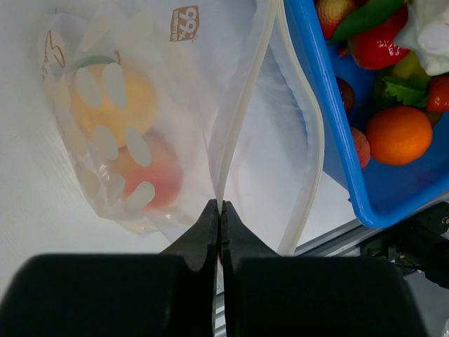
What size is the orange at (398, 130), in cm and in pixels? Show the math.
Physical size ≈ 7.0 cm
Edges: (392, 107), (407, 163)
Size in pixels = sqrt((407 - 392)^2 + (163 - 107)^2) = 58 px
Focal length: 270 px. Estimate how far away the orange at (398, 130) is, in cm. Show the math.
Depth = focal length * physical size / size in pixels = 270 * 7.0 / 58 = 32.6 cm
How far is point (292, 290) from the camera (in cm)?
3.1
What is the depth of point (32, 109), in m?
0.278
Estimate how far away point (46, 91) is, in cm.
27.6
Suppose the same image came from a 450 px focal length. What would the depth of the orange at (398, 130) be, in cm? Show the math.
Depth = focal length * physical size / size in pixels = 450 * 7.0 / 58 = 54.3 cm
